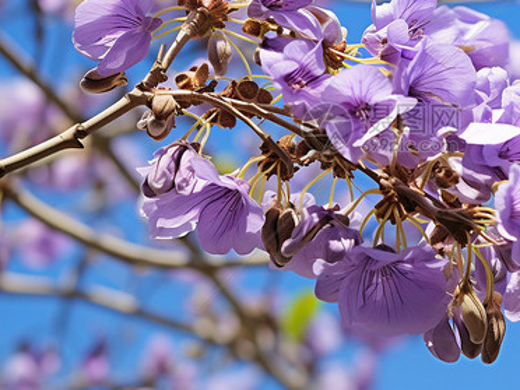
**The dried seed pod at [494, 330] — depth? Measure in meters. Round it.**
0.40

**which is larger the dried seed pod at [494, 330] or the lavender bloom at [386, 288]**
lavender bloom

